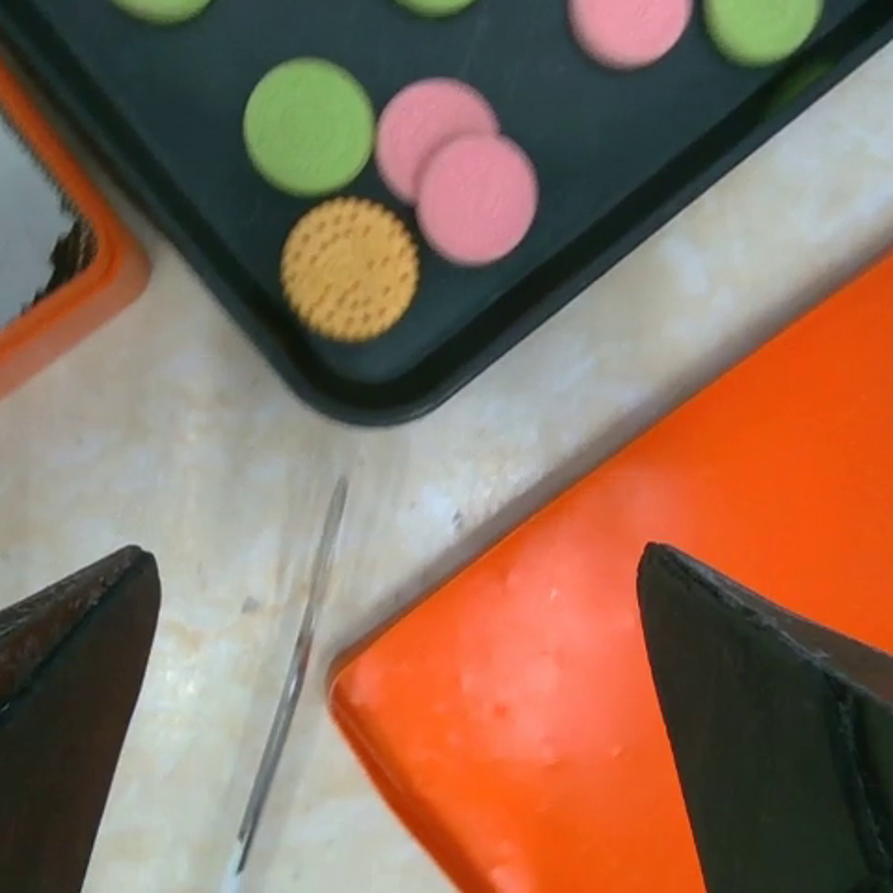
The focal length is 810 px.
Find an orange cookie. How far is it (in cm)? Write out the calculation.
Location: (350, 255)
Edge pixels: (300, 220), (399, 319)
Size in pixels = √((399 - 300)² + (319 - 220)²) = 140 px
Actual size ≈ 4.9 cm
Distance from the camera = focal length × actual size / size in pixels = 810 × 4.9 / 140 = 28.4 cm
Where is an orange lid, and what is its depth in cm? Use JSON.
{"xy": [880, 473], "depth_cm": 33.6}
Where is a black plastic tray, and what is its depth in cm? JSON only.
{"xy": [635, 138], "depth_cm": 30.7}
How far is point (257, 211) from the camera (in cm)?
28.8
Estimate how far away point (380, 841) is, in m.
0.319
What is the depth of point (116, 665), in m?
0.127
